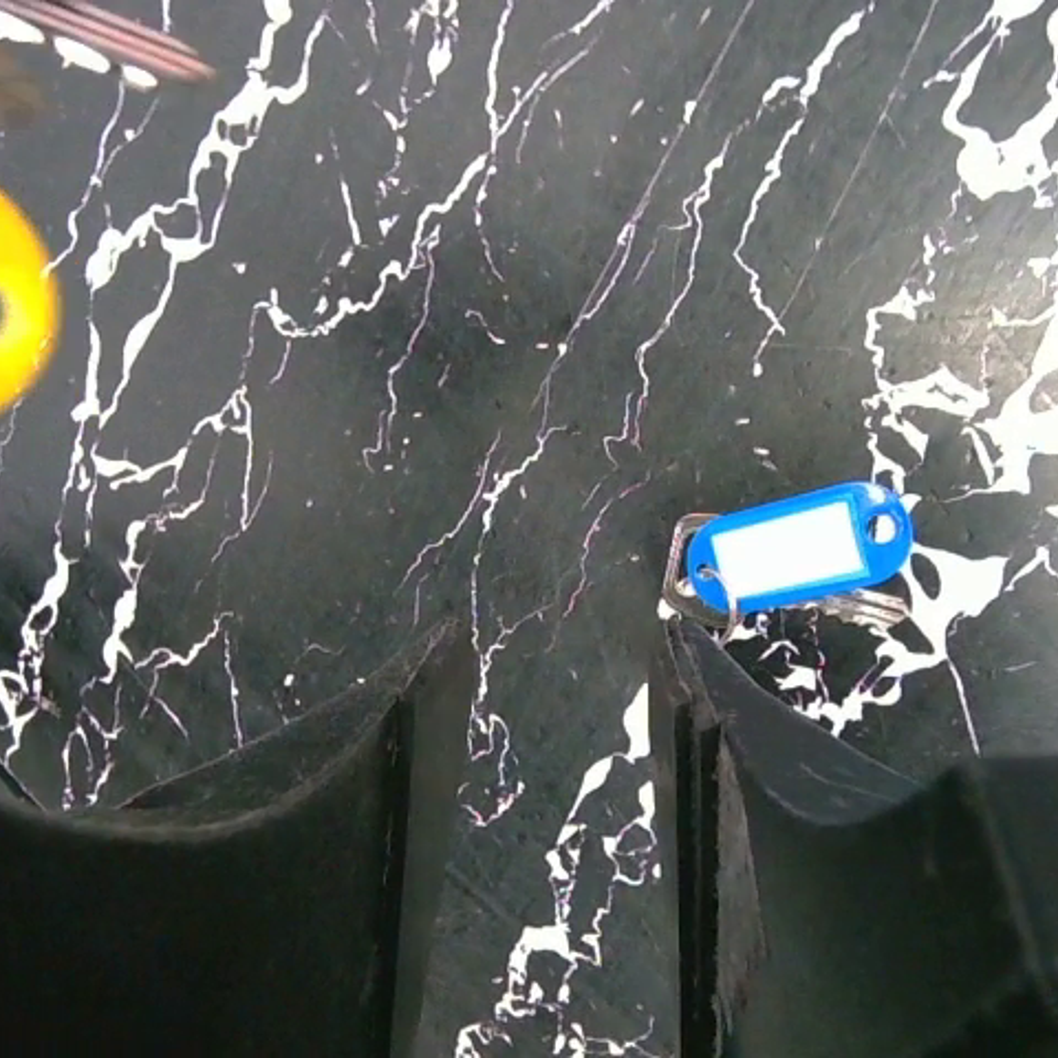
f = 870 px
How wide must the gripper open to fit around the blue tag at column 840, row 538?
0.9 inches.
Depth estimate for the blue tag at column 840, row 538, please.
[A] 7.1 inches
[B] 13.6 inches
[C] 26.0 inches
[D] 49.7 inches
A
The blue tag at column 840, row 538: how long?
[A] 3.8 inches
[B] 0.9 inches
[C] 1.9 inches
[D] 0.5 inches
C
